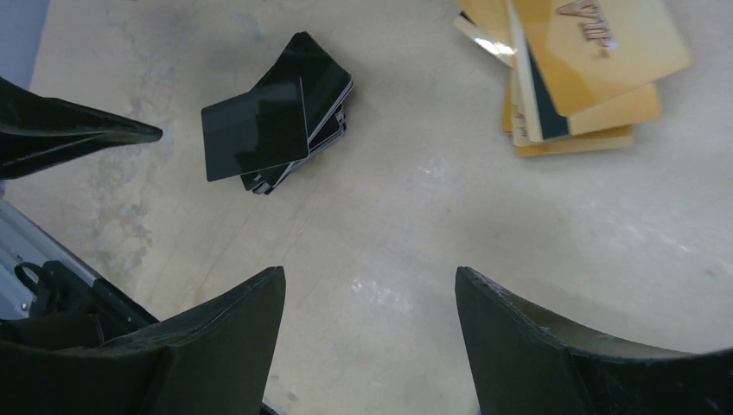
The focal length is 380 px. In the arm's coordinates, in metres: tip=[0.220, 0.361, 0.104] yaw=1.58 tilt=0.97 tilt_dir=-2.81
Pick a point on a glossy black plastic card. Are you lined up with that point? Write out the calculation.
Glossy black plastic card: at (255, 136)
Spot straight below the gripper: (432, 267)
Error right in the image ≈ -0.106 m
Error up in the image ≈ 0.085 m
Image right, in the arm's axes = (cos(yaw), sin(yaw)) = (cos(1.58), sin(1.58)) = (-0.009, 1.000)
Image up, in the arm's axes = (-sin(yaw), cos(yaw)) = (-1.000, -0.009)
Move = error right × image right + error up × image up = -0.106 × (-0.009, 1.000) + 0.085 × (-1.000, -0.009) = (-0.084, -0.107) m
Target = tip + move = (0.220, 0.361) + (-0.084, -0.107) = (0.136, 0.254) m
Length of the move = √((-0.084)² + (-0.107)²) = 0.136 m
Lined up (within 0.02 m)? 0.136 ≥ 0.02, so no
